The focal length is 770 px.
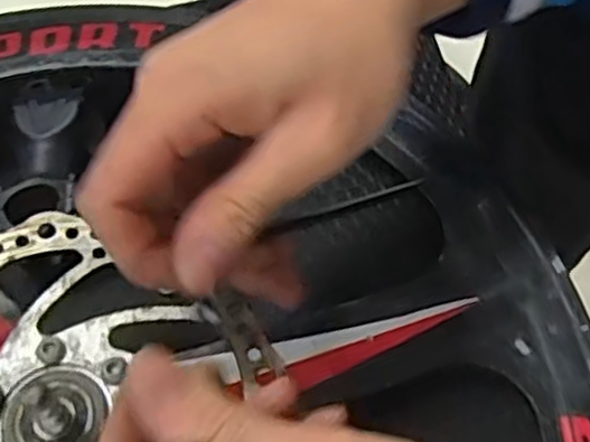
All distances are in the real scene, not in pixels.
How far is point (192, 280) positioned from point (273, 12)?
0.275 feet

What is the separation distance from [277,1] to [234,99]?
3.7cm

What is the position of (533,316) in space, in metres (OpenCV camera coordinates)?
(0.102, 0.040, 0.326)

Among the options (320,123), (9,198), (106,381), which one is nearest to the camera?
(320,123)

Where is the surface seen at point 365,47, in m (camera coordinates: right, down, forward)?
(0.022, -0.053, 0.231)

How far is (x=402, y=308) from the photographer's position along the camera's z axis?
1.077 ft

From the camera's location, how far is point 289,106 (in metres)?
0.228

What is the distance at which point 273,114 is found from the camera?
230 mm

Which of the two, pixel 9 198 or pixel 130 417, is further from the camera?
pixel 9 198

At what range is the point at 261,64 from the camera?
0.728 feet

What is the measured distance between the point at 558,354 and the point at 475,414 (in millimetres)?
45

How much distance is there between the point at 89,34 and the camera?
1.254 feet

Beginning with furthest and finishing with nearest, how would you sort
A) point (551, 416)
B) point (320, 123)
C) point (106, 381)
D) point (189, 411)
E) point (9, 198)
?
1. point (9, 198)
2. point (551, 416)
3. point (106, 381)
4. point (320, 123)
5. point (189, 411)

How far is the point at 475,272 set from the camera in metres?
0.337

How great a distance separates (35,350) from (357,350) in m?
0.122

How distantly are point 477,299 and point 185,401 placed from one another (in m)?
0.161

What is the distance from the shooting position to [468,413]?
0.332 m

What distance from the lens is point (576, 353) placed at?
31.2 cm

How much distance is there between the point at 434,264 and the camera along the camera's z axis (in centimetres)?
34.1

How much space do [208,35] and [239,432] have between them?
11.4cm

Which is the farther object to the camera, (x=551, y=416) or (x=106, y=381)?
(x=551, y=416)

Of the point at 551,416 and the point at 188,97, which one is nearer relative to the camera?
the point at 188,97

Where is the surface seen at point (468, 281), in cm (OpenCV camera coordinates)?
(7.6, 2.6, 33.4)
